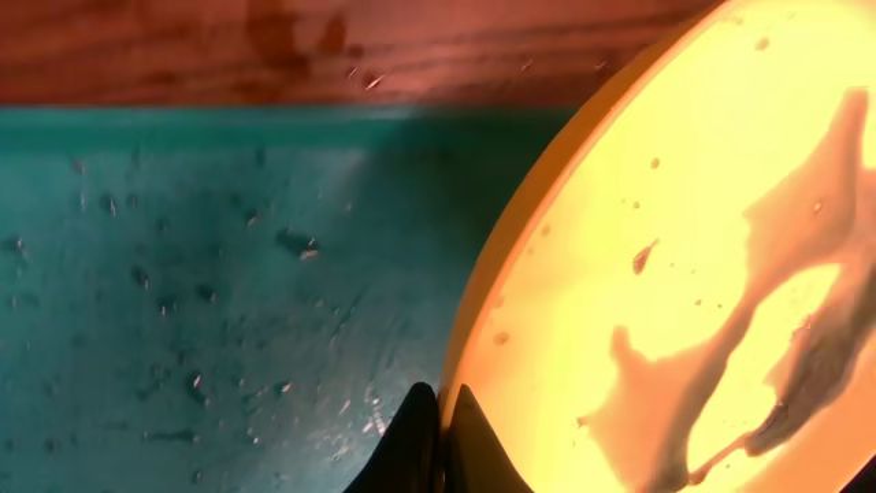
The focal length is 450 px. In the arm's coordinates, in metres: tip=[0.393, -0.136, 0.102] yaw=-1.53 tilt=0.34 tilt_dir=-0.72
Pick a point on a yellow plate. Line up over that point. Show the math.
Yellow plate: at (682, 238)
Where the gripper would land: (380, 275)
Error right in the image ≈ 0.063 m
Error up in the image ≈ 0.033 m
Image right, in the arm's axes = (cos(yaw), sin(yaw)) = (cos(-1.53), sin(-1.53)) = (0.041, -0.999)
Image up, in the arm's axes = (-sin(yaw), cos(yaw)) = (0.999, 0.041)
Move = error right * image right + error up * image up = 0.063 * (0.041, -0.999) + 0.033 * (0.999, 0.041) = (0.036, -0.062) m
Goal = tip + move = (0.393, -0.136) + (0.036, -0.062) = (0.429, -0.198) m
Length of the move = sqrt(0.036^2 + (-0.062)^2) = 0.072 m
Lined up to begin with (within 0.02 m)? 0.072 >= 0.02, so no
